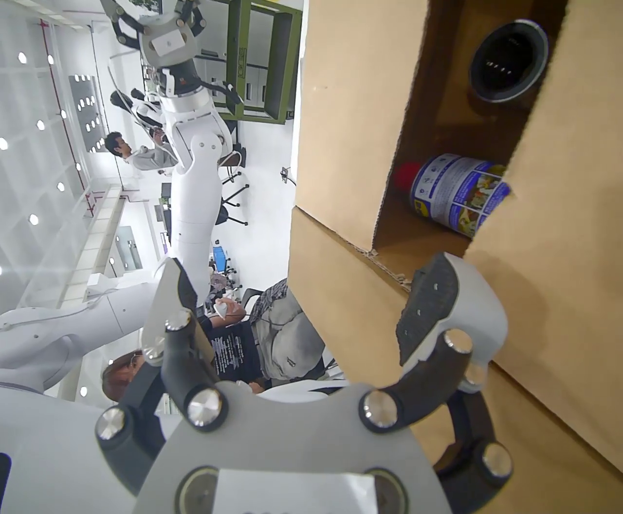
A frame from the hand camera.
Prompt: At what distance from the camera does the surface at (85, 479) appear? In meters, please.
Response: Its depth is about 0.216 m.

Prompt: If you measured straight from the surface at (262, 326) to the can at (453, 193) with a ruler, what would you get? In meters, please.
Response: Roughly 1.030 m.

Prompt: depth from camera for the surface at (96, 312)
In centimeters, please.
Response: Close to 41.3 cm.

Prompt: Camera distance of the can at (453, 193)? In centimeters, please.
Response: Looks like 19.0 cm.

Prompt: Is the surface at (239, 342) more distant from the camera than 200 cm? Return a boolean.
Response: false

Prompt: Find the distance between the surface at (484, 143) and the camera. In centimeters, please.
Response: Approximately 22.4 cm.

